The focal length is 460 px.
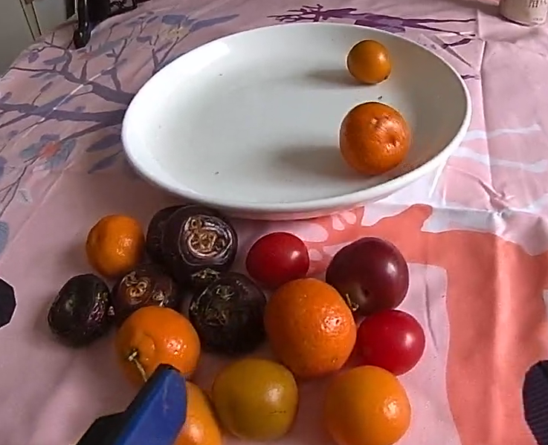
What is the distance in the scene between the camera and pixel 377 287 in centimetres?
20.4

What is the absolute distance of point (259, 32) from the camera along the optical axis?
412 millimetres

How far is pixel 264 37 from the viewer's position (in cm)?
41.3

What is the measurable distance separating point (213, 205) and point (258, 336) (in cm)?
7.6

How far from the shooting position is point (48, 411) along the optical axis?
20.5 cm

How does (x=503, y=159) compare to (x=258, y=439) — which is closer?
(x=258, y=439)

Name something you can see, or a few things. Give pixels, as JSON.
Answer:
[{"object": "white plate", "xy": [187, 175]}]

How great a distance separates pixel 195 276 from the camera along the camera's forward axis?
23.8 cm

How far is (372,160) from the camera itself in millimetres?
281

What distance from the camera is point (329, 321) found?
186 millimetres

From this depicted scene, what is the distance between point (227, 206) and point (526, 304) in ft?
0.546

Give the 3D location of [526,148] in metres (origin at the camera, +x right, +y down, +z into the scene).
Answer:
(0.182, -0.056, 0.295)

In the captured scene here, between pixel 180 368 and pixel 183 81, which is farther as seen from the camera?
pixel 183 81

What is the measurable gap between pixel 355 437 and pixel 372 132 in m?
0.185

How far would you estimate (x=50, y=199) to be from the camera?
1.088 ft

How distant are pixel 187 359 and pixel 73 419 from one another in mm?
74

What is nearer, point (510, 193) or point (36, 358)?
point (36, 358)

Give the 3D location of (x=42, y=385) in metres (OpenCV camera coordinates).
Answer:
(-0.132, 0.086, 0.218)
